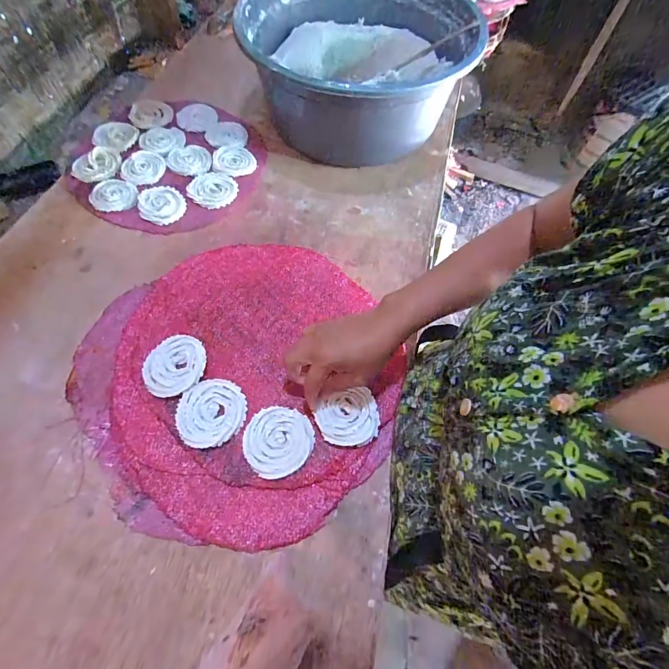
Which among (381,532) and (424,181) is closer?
(381,532)

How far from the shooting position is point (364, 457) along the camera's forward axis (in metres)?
0.434

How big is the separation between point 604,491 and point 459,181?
2049 mm

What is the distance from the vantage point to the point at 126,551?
0.386 meters

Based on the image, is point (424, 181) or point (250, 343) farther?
point (424, 181)

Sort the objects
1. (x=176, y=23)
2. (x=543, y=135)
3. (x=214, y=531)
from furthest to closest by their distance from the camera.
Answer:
(x=543, y=135)
(x=176, y=23)
(x=214, y=531)

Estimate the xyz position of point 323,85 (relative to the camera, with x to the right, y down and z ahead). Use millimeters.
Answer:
(-16, -350, 491)

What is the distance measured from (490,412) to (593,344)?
0.253ft

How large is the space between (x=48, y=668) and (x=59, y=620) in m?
0.033

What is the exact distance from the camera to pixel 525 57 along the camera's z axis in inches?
71.48

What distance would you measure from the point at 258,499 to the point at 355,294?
0.288 meters

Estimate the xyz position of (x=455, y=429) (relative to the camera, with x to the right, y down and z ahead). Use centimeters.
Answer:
(9.4, 7.2, 29.8)

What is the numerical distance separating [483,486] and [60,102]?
3.423 feet

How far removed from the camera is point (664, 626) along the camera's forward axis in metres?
0.165

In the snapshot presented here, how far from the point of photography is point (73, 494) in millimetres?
402

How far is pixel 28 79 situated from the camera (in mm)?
677

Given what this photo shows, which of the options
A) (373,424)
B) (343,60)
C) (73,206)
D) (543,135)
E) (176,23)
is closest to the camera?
(373,424)

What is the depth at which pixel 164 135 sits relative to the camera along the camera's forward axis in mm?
658

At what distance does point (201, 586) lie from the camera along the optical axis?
0.377 m

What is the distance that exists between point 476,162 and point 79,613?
7.571ft

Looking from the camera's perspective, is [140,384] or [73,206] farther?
[73,206]

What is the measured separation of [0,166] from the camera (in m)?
0.670

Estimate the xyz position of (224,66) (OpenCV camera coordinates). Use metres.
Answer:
(-0.289, -0.703, 0.906)
